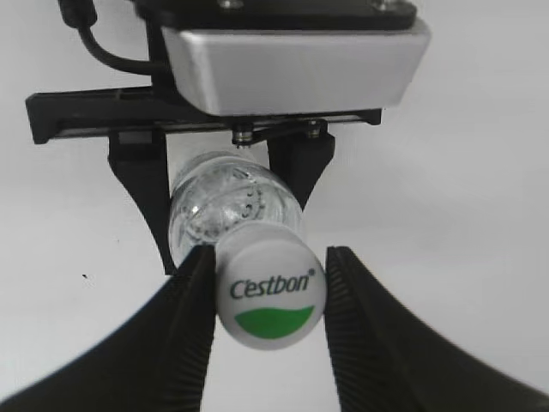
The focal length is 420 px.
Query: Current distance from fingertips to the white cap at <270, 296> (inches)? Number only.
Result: 0.5
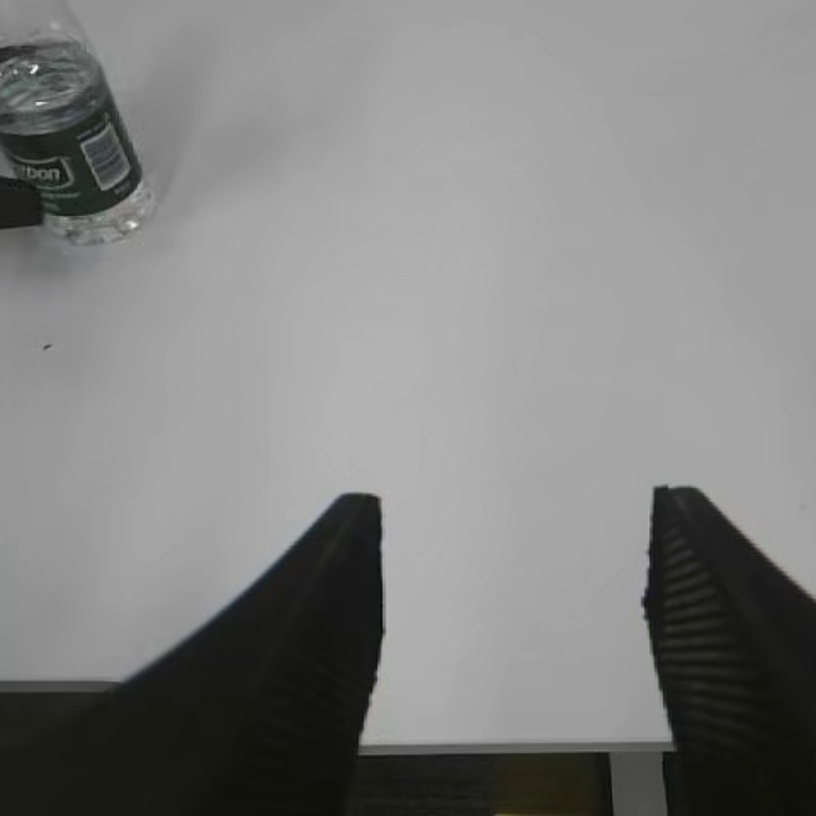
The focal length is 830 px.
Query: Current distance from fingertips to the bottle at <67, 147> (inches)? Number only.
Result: 16.4
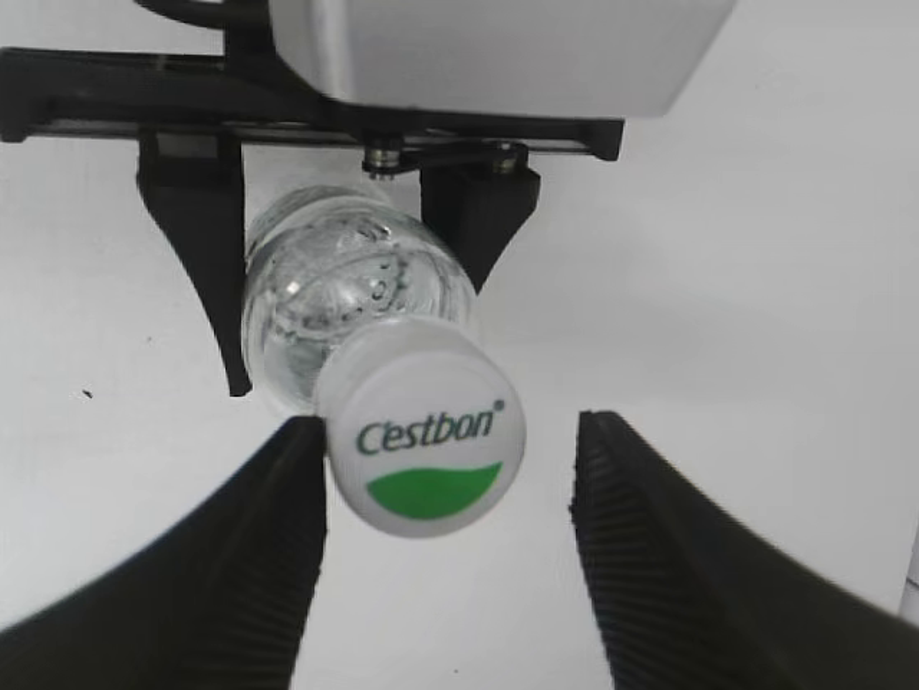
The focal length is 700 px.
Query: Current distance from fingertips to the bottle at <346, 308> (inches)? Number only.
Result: 1.8
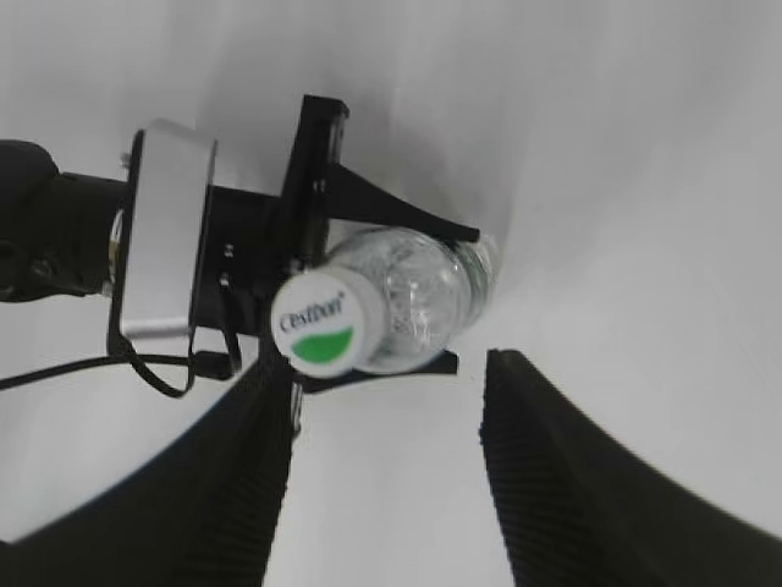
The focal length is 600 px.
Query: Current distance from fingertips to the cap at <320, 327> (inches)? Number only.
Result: 2.2
